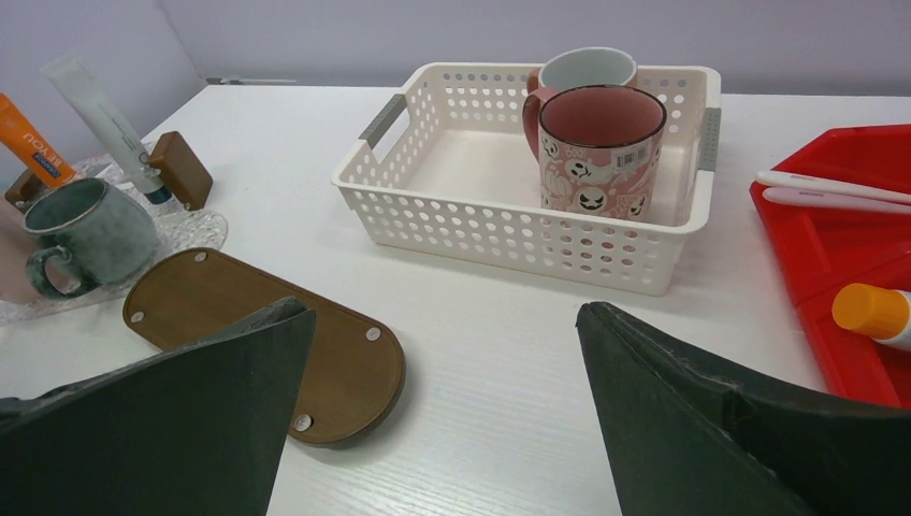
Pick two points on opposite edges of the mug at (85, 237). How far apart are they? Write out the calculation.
True span ~ 11.1 cm
Edges: (66, 184), (103, 284)
Apparent span = sqrt((103 - 66)**2 + (284 - 184)**2) = 107 px
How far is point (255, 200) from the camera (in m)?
0.548
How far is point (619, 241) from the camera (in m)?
0.319
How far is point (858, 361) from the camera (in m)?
0.255
